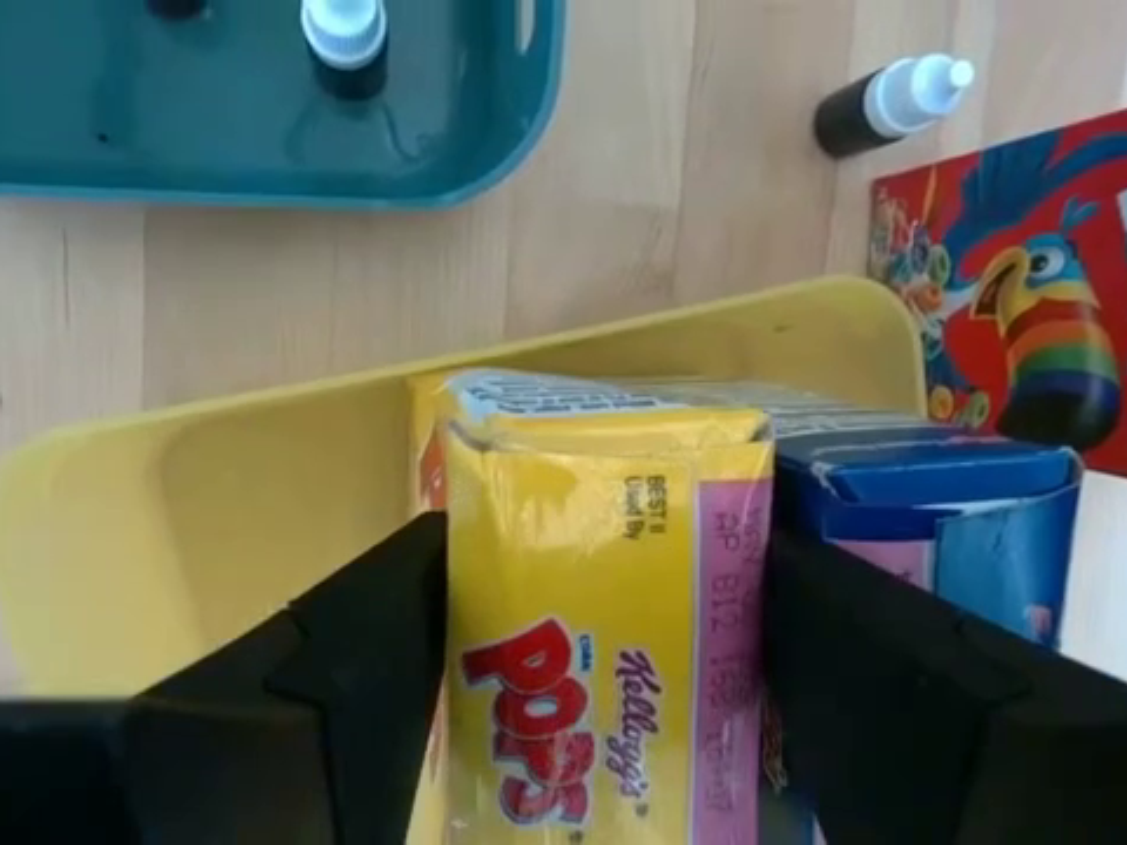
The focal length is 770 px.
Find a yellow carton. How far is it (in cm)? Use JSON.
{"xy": [609, 480], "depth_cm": 8.2}
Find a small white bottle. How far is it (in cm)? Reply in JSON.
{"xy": [900, 97], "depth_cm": 18.5}
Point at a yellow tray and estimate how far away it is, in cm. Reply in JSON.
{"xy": [170, 517], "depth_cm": 20.1}
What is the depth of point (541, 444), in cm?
8.1
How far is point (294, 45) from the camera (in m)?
0.19
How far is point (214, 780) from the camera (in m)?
0.04
